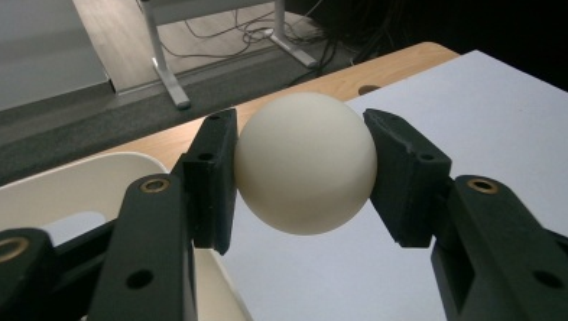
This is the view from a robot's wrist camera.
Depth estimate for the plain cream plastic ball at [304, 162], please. roughly 0.092 meters
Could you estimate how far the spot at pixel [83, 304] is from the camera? roughly 0.067 meters
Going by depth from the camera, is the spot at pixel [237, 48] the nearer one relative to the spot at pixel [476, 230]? no
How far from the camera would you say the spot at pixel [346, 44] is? roughly 2.147 meters
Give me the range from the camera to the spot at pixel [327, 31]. roughly 2.294 meters
